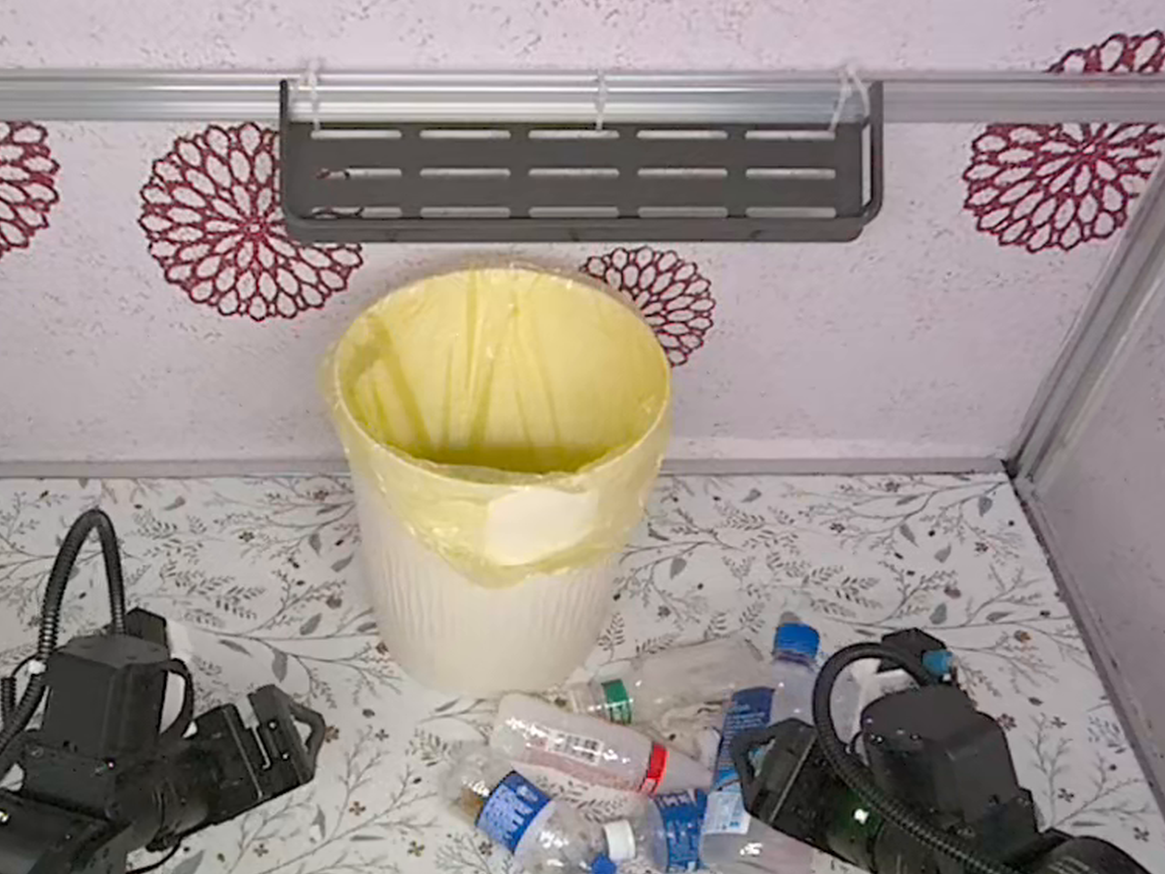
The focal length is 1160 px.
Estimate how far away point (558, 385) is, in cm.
103.8
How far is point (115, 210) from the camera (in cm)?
104.3
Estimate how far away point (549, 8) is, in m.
0.911
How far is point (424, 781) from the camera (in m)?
1.001
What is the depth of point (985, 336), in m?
1.159
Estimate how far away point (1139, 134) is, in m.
0.995
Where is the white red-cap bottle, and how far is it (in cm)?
(587, 739), 96.0 cm
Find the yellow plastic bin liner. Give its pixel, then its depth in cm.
(505, 419), 107.9 cm
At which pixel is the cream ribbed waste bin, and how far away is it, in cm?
(502, 508), 82.6 cm
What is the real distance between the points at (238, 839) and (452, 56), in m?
0.668
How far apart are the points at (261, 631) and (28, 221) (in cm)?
43.1
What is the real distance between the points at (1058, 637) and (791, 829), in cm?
56.5
